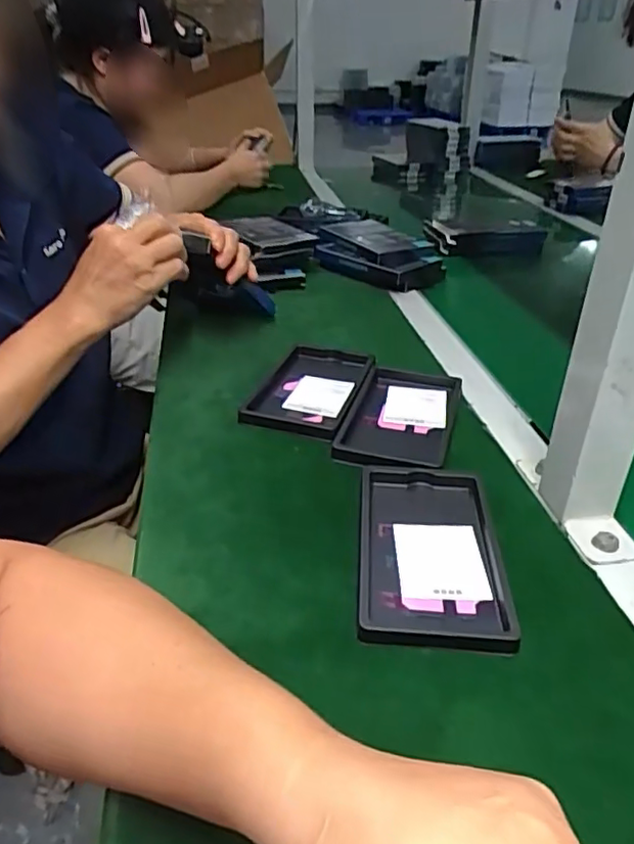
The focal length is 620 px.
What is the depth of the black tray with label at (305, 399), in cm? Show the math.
Endpoints: (238, 421), (373, 359)
True size ≈ 14.4 cm
Size in pixels = sqrt((373 - 238)^2 + (421 - 359)^2) = 149 px
Distance = focal length * true size / size in pixels = 620 * 14.4 / 149 = 59.9 cm
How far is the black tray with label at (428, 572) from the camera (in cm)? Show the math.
Endpoints: (440, 471), (441, 647)
True size ≈ 11.7 cm
Size in pixels = sqrt((441 - 440)^2 + (647 - 471)^2) = 176 px
Distance = focal length * true size / size in pixels = 620 * 11.7 / 176 = 41.2 cm
